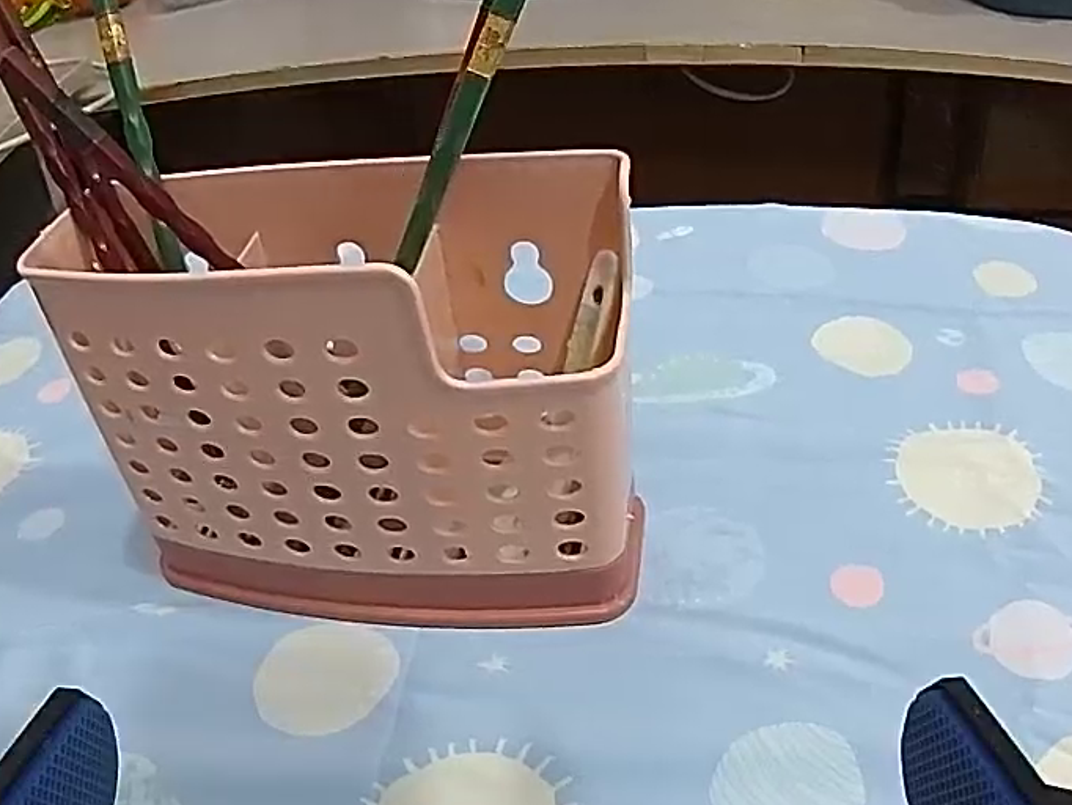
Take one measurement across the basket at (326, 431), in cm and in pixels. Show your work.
Real size ≈ 16.0 cm
Edges: (321, 164), (340, 618)
Size in the image = √((340 − 321)² + (618 − 164)²) = 454 px
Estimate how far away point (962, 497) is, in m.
0.352
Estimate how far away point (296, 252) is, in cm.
32.4
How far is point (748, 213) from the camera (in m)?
0.529
